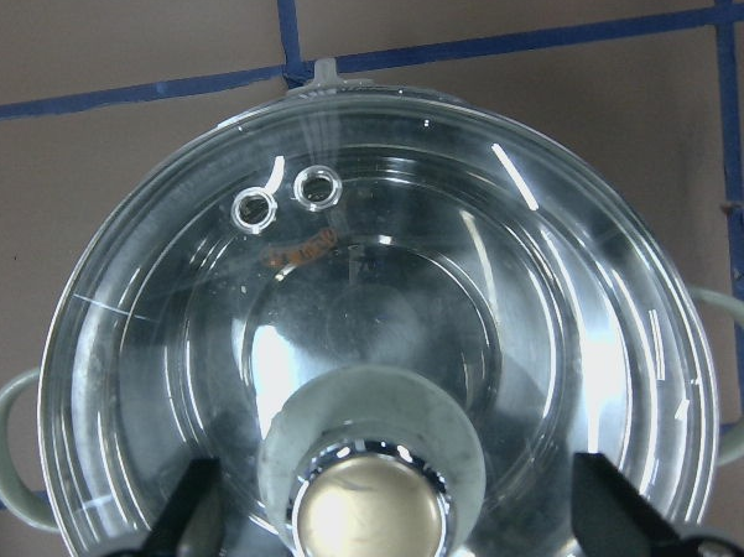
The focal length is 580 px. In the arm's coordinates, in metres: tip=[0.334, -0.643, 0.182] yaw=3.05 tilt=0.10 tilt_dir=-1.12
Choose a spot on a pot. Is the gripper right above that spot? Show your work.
Pot: pixel (346, 272)
Going straight down, the gripper lands at: (392, 467)
Gap right in the image ≈ -0.020 m
Gap up in the image ≈ 0.047 m
Image right, in the arm's axes = (cos(yaw), sin(yaw)) = (cos(3.05), sin(3.05)) = (-0.996, 0.091)
Image up, in the arm's axes = (-sin(yaw), cos(yaw)) = (-0.091, -0.996)
Move = gap right × image right + gap up × image up = -0.020 × (-0.996, 0.091) + 0.047 × (-0.091, -0.996) = (0.016, -0.049) m
Goal = tip + move = (0.334, -0.643) + (0.016, -0.049) = (0.350, -0.692) m
Length of the move = √(0.016² + (-0.049)²) = 0.052 m
Lined up (within 0.02 m)? 0.052 ≥ 0.02, so no
